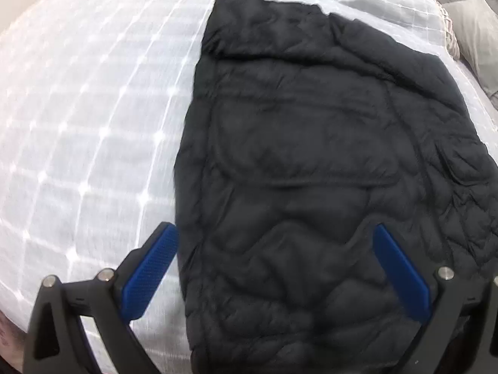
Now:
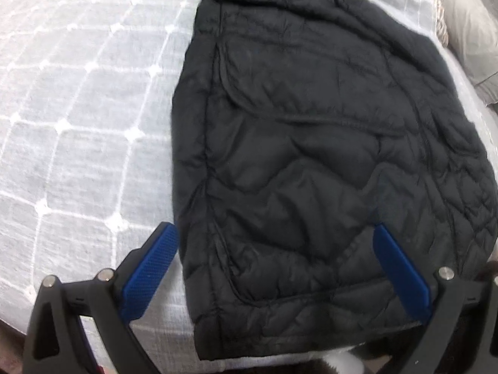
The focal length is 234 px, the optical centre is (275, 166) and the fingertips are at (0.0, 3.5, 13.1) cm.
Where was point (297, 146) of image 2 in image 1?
[280, 211]
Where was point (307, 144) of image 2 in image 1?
[290, 208]
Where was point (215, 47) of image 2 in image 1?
[210, 114]
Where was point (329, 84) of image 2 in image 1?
[317, 142]
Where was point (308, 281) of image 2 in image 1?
[288, 325]
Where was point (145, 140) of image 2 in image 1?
[153, 204]
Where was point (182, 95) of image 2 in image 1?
[181, 165]
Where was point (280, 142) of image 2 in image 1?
[264, 209]
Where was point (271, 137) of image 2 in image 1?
[257, 205]
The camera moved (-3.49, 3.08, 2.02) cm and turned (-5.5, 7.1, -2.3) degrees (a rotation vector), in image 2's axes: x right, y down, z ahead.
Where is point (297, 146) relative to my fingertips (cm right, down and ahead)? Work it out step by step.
Match in image 1: (280, 211)
Lens distortion: small
With the camera's turn undone = (280, 211) rotated by (5.5, -7.1, 2.3) degrees = (250, 188)
Shift in x = 250 - 297 = -47 px
Pixels from centre = 250 - 275 = -25 px
Depth = (focal length * move right - pixels from centre * move ahead) / shift = (234 * (-3.49) - (-25) * 2.02) / (-47) = (-816.66 - (-50.5)) / (-47) = -766.16 / (-47) = 16.3 cm
Right of the camera = (x - centre x) * depth / focal length = (297 - 275) * 16.3 / 234 = 1.5 cm
Down from the camera = (y - centre y) * depth / focal length = (146 - 166) * 16.3 / 234 = -1.4 cm
From the fingertips = (right, down, depth) - fingertips = (1.5, -1.4, 16.3) - (0.0, 3.5, 13.1) = (1.5, -4.9, 3.2) cm
Between the fingers? no
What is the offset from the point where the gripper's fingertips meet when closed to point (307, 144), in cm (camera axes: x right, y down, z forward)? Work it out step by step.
Match in image 1: (290, 208)
Lens distortion: small
With the camera's turn undone = (290, 208) rotated by (5.5, -7.1, 2.3) degrees = (260, 185)
Shift in x = 260 - 307 = -47 px
Pixels from centre = 260 - 275 = -15 px
Depth = (focal length * move right - pixels from centre * move ahead) / shift = (234 * (-3.49) - (-15) * 2.02) / (-47) = (-816.66 - (-30.3)) / (-47) = -786.36 / (-47) = 16.7 cm
Right of the camera = (x - centre x) * depth / focal length = (307 - 275) * 16.7 / 234 = 2.3 cm
Down from the camera = (y - centre y) * depth / focal length = (144 - 166) * 16.7 / 234 = -1.6 cm
From the fingertips = (right, down, depth) - fingertips = (2.3, -1.6, 16.7) - (0.0, 3.5, 13.1) = (2.3, -5.1, 3.6) cm
Between the fingers? no
